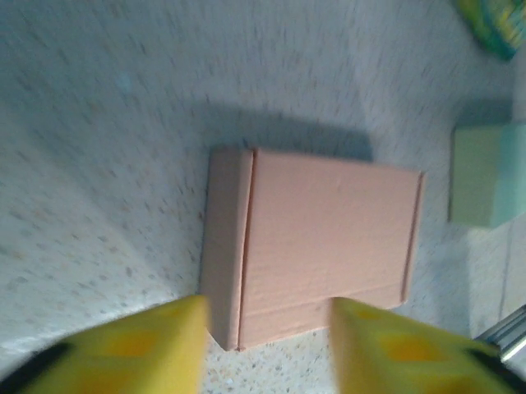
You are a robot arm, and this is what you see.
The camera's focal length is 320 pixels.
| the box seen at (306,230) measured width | 100 millimetres |
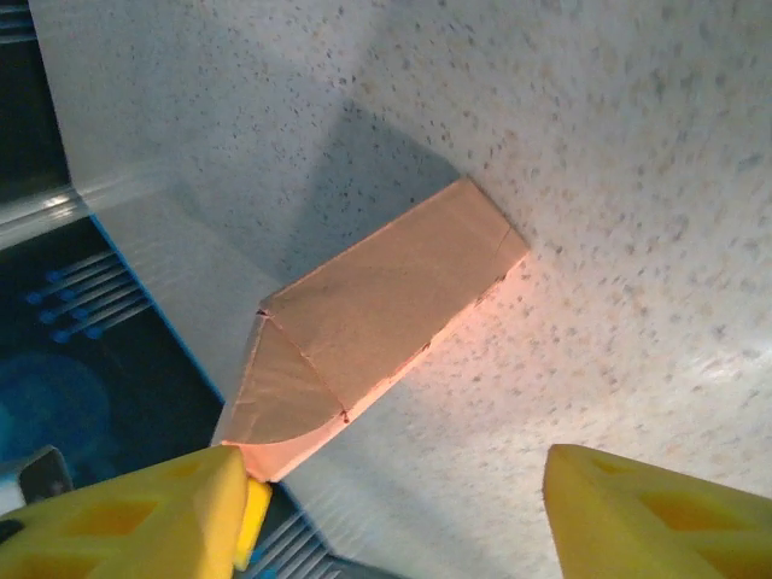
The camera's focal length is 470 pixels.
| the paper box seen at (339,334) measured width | 42 millimetres |
